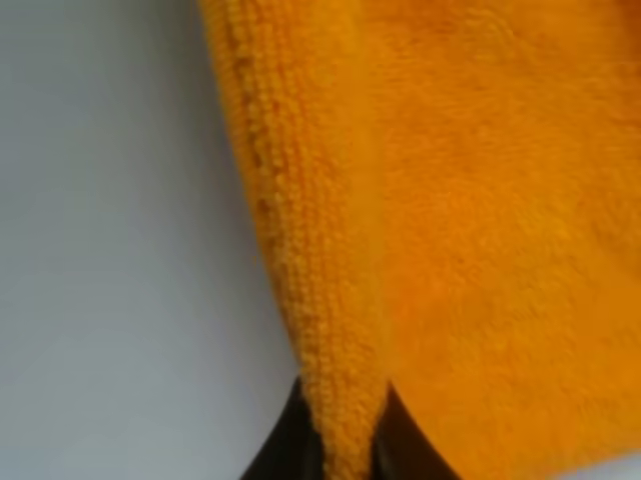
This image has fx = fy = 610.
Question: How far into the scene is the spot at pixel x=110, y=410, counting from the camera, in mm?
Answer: 155

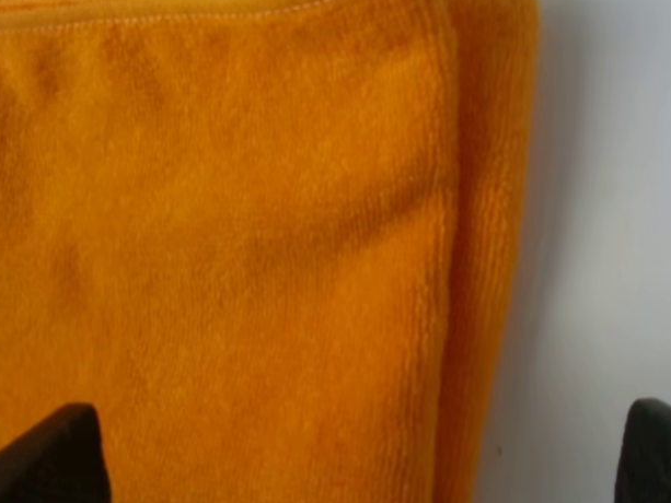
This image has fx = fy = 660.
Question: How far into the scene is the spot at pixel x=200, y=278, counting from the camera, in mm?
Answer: 177

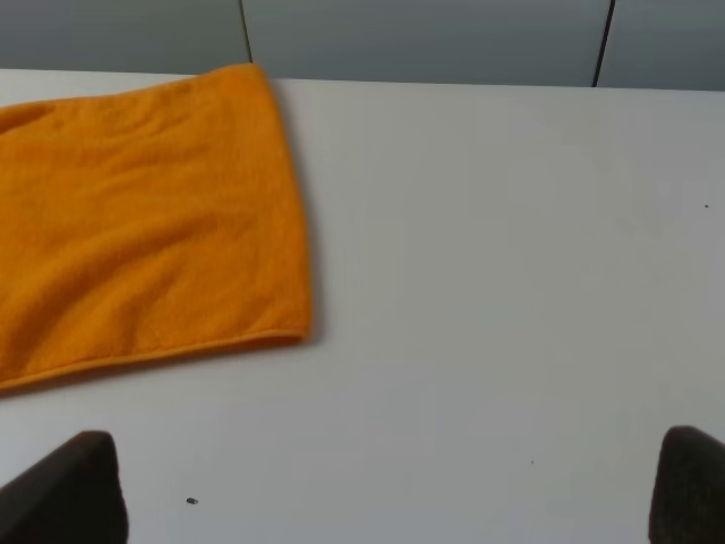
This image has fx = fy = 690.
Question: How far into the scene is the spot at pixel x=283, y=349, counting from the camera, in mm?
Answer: 426

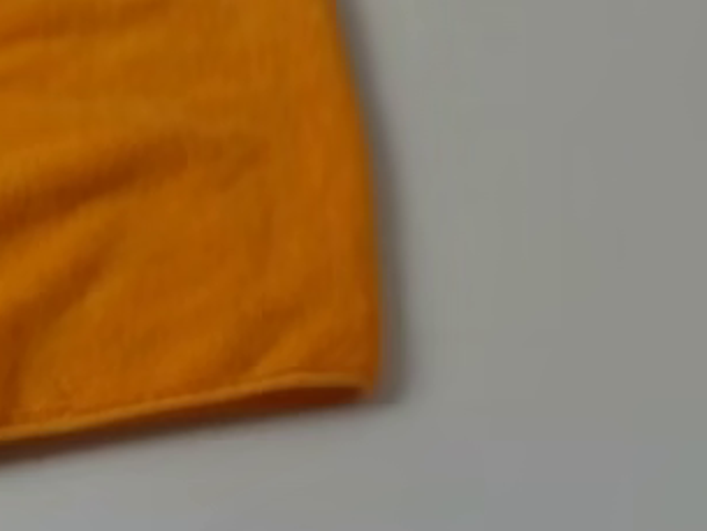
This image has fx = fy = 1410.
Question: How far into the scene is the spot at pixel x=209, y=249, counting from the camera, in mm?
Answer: 470

